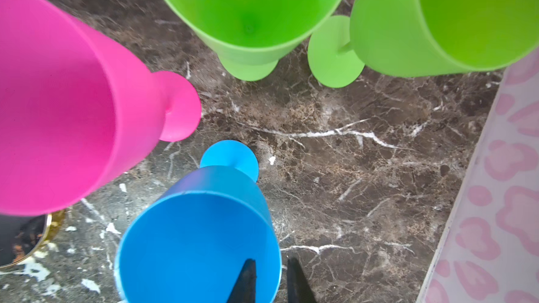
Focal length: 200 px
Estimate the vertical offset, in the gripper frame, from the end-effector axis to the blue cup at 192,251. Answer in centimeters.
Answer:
4.6 centimeters down
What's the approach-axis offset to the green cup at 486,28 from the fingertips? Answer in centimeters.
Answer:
7.1 centimeters
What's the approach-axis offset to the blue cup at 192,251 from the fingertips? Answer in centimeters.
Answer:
4.8 centimeters
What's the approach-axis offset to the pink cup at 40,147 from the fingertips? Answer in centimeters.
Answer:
4.1 centimeters
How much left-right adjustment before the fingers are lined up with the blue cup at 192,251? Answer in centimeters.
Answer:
5.9 centimeters to the left
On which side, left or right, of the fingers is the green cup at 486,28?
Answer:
right
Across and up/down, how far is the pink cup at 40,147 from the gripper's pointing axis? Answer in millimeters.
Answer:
125 millimeters to the left and 40 millimeters up
